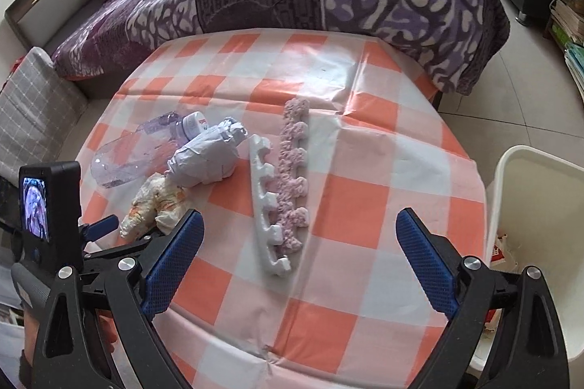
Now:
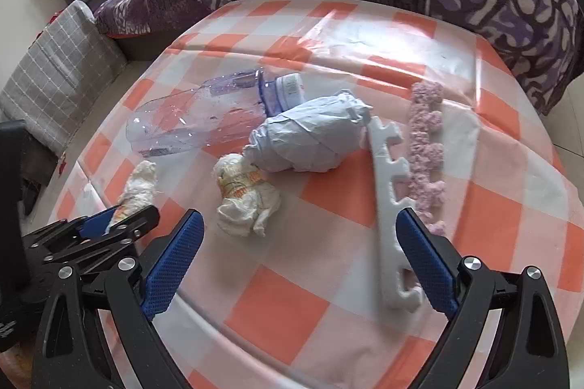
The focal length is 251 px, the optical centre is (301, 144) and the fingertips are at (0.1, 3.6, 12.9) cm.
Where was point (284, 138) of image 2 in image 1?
[185, 161]
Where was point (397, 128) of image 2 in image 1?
[267, 141]
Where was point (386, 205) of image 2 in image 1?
[257, 199]
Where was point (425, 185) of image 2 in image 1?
[287, 181]
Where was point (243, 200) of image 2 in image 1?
[174, 212]
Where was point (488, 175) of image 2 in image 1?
[349, 166]
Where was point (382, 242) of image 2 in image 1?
[256, 226]
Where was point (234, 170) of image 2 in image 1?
[166, 191]
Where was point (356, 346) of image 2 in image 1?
[254, 307]
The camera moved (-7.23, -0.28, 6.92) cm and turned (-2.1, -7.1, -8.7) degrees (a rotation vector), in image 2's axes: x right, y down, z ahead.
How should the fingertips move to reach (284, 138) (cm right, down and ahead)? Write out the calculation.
Match in image 1: (185, 161)
Lens distortion: too large to triangulate
Depth ≈ 16.1 cm
Right of the camera = (x - centre x) × depth / focal length = (284 - 301) × 16.1 / 251 = -1.1 cm
Down from the camera = (y - centre y) × depth / focal length = (138 - 144) × 16.1 / 251 = -0.4 cm
Offset = (right, down, depth) - fingertips = (-1.1, -0.4, 16.1) - (0.1, 3.6, 12.9) = (-1.2, -4.0, 3.2) cm
Would the fingertips close on that exact spot? no
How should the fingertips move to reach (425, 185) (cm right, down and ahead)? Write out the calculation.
Match in image 1: (287, 181)
Lens distortion: too large to triangulate
Depth ≈ 15.2 cm
Right of the camera ≈ 8.3 cm
Down from the camera ≈ 2.7 cm
Offset = (right, down, depth) - fingertips = (8.3, 2.7, 15.2) - (0.1, 3.6, 12.9) = (8.2, -0.9, 2.3) cm
Would the fingertips close on that exact spot? no
